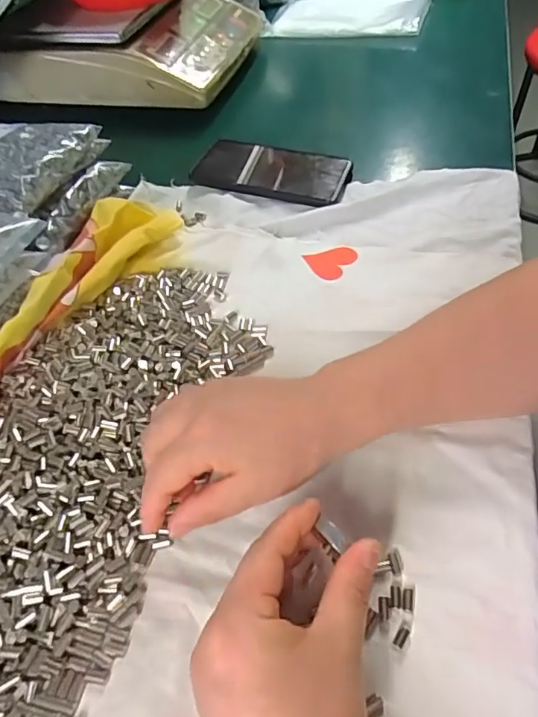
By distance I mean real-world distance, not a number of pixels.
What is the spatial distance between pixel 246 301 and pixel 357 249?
0.111m

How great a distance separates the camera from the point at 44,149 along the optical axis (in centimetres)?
44.2

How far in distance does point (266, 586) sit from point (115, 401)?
0.591 feet

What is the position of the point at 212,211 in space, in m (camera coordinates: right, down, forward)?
(-0.057, -0.152, 0.507)

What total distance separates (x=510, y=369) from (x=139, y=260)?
12.68 inches

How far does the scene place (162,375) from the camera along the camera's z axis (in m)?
0.382

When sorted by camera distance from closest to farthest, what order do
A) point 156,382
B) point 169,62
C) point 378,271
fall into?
point 156,382 < point 378,271 < point 169,62

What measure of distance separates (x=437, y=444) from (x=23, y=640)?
9.98 inches

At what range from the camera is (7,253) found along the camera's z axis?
0.374m

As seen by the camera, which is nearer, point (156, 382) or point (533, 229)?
point (156, 382)

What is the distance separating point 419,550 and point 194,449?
5.40 inches

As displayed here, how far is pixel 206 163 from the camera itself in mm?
530

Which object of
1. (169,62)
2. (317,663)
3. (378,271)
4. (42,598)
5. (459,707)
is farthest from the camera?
(169,62)

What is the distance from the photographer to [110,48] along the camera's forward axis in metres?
0.585

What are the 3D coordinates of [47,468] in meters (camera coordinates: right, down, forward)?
(-0.138, 0.066, 0.337)

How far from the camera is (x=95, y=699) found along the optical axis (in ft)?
0.922

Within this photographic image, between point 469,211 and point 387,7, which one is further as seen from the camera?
point 387,7

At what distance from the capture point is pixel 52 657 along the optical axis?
0.290m

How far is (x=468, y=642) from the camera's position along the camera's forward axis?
271mm

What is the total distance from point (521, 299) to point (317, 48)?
622mm

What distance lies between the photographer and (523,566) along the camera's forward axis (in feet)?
0.949

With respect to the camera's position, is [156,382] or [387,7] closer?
[156,382]

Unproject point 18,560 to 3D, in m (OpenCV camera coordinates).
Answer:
(-0.140, 0.110, 0.310)
